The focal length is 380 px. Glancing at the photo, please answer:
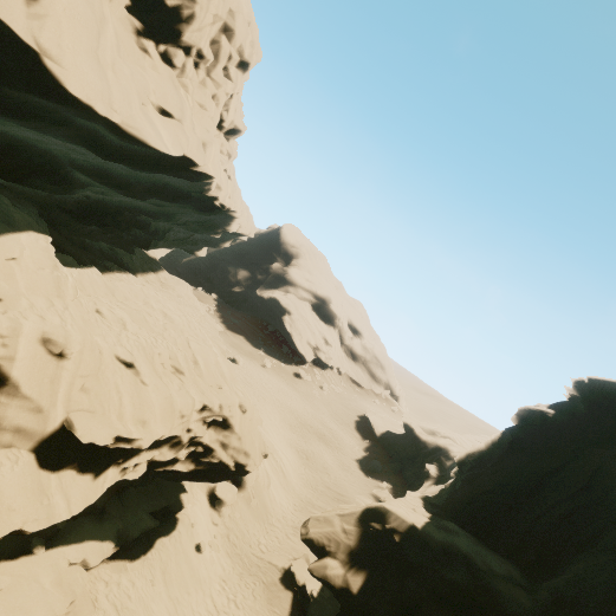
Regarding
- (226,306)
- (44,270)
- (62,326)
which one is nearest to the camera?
(62,326)

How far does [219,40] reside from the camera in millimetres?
14553

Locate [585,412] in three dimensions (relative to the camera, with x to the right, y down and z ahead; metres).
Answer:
(13.76, 5.17, 18.08)

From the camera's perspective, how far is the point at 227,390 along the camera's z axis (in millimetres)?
17767

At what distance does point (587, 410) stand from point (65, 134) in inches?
914

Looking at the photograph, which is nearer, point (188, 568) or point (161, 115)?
point (161, 115)

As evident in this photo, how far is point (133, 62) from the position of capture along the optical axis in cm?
1158

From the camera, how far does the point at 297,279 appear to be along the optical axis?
69.2 meters

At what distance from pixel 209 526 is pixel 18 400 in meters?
13.9

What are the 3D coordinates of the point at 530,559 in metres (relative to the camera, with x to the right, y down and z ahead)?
(9.22, 10.45, 15.13)

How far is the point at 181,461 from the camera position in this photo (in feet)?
50.6

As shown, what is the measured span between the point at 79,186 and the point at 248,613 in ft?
69.1

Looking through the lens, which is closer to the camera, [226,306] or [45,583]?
[45,583]

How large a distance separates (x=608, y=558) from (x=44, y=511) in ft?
55.9

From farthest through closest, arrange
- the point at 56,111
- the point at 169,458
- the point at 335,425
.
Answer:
the point at 335,425
the point at 169,458
the point at 56,111

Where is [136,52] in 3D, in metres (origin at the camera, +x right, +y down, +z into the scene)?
(-5.23, -7.81, 11.96)

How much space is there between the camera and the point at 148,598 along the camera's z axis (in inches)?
561

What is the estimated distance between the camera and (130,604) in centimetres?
1350

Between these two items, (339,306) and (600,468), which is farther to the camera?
(339,306)

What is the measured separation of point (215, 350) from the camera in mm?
19716

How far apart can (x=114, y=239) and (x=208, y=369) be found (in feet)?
46.2

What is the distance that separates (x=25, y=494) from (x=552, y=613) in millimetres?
15825

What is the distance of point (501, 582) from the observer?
532 inches
